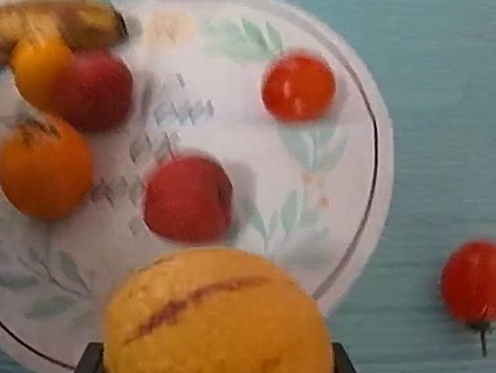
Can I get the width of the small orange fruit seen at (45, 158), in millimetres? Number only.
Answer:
37
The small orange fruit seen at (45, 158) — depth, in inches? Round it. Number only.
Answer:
7
